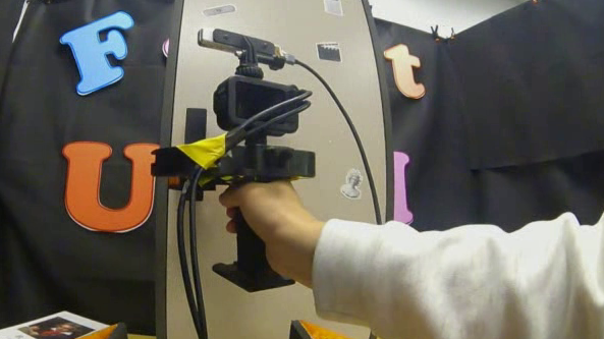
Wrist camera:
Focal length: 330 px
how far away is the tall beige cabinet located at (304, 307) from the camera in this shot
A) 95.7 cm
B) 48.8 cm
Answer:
B
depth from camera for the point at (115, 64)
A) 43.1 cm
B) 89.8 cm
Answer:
B
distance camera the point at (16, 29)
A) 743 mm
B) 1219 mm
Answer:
A
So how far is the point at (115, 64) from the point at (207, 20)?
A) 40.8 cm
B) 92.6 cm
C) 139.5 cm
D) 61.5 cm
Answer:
D
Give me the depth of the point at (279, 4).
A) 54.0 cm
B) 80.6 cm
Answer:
A
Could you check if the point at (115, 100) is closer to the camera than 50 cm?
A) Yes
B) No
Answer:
B
